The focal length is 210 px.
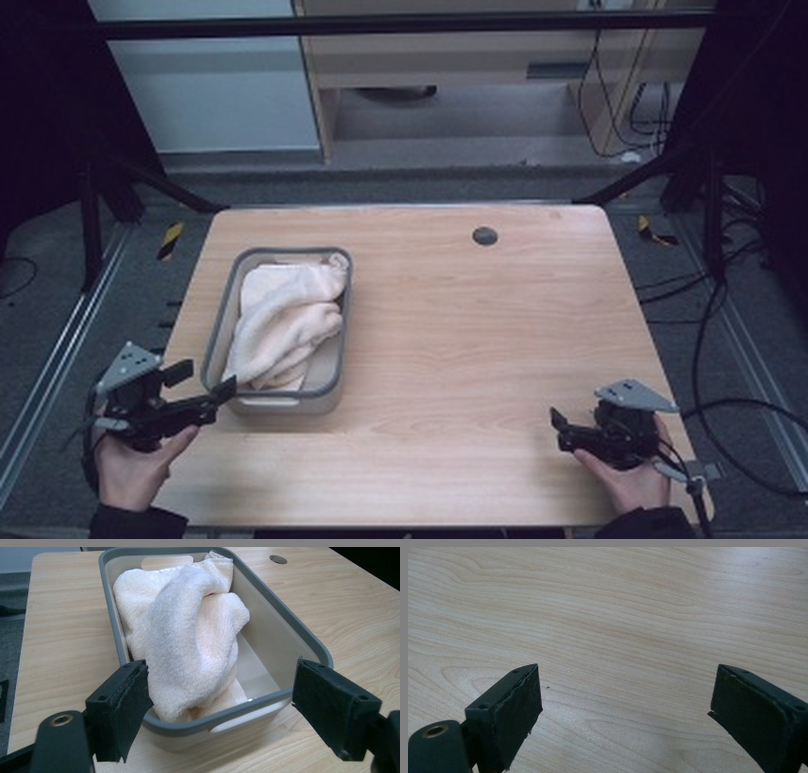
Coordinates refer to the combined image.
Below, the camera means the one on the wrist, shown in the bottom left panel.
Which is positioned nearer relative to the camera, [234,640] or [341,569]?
[234,640]

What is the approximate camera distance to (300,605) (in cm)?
41.6

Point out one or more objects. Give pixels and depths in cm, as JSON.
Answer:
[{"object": "tub", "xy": [302, 635], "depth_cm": 22.6}]

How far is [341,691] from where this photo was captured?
6.9 centimetres

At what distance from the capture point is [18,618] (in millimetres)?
1062

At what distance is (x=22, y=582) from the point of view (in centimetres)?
120.7

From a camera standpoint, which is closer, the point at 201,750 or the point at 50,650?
the point at 201,750

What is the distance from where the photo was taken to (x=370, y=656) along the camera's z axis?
0.348 meters

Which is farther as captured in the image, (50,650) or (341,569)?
(341,569)

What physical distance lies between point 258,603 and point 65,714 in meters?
0.268

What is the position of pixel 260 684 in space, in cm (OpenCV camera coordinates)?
(8.1, 3.3, 27.2)

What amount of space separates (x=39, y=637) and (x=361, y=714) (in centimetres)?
34.7

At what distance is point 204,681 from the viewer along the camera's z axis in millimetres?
169

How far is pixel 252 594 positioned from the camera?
28.9cm

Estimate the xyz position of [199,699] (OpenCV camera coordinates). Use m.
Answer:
(-0.001, 0.033, 0.168)

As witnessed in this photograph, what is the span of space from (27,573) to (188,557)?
1.427 metres

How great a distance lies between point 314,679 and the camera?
8.3 cm

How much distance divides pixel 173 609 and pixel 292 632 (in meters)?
0.142
